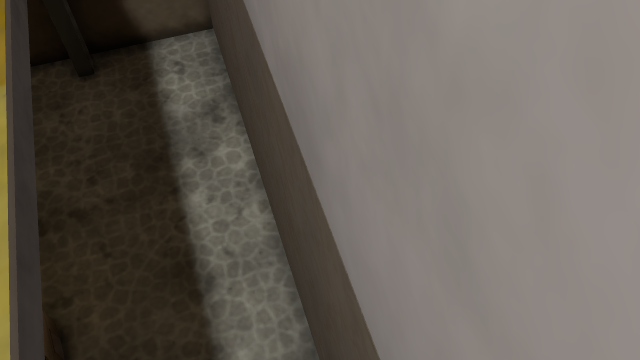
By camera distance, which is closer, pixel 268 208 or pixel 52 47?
pixel 268 208

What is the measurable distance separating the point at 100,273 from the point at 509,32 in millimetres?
1154

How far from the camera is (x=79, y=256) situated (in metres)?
1.220

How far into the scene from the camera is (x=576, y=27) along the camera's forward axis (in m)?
0.158

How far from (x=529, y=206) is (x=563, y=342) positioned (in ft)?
0.163

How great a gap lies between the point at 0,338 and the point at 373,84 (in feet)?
1.420

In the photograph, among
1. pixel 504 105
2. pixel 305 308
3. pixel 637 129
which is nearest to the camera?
pixel 637 129

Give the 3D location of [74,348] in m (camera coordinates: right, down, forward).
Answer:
(-0.463, 0.318, 1.109)

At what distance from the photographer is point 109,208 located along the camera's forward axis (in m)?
1.288

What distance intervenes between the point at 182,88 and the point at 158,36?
20.2 cm

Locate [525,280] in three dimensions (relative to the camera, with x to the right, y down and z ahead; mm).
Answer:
(78, 38, 223)

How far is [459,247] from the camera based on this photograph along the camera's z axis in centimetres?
27.9

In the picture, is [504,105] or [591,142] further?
[504,105]

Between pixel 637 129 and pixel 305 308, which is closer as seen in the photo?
pixel 637 129

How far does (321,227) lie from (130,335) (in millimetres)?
632

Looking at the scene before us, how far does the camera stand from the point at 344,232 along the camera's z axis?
54.7 centimetres

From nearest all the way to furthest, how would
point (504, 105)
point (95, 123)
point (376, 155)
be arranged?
point (504, 105)
point (376, 155)
point (95, 123)

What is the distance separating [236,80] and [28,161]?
608 mm

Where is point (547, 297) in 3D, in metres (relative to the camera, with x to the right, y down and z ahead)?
(0.081, 0.042, 0.210)

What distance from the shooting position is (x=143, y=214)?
127.8 cm

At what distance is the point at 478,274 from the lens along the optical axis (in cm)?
26.5

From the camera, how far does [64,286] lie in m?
1.182

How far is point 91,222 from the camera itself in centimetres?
126.8
